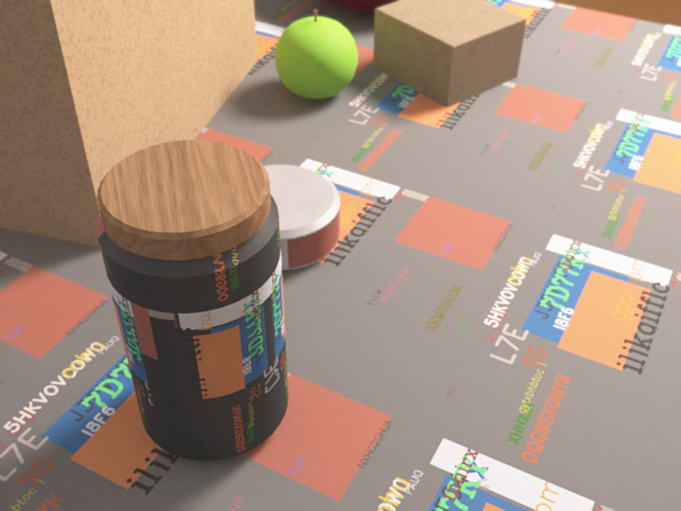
How far is the box seen at 447,46 from me, looking through this camera (centimetres)? Number only.
=> 68.1
The jar seen at 198,294 and pixel 340,180: which of them is farther from the lens?
=> pixel 340,180
the depth at pixel 244,256 (centimetres)? Number only.
=> 34.7
Distance of pixel 478,110 from camera < 100 cm?
=> Yes
How far is pixel 406,222 from me, looking through this camera (centimetres)? Number only.
=> 58.7
In this picture, how far from the camera is pixel 120,428 (centimetres)? Number only.
=> 44.3
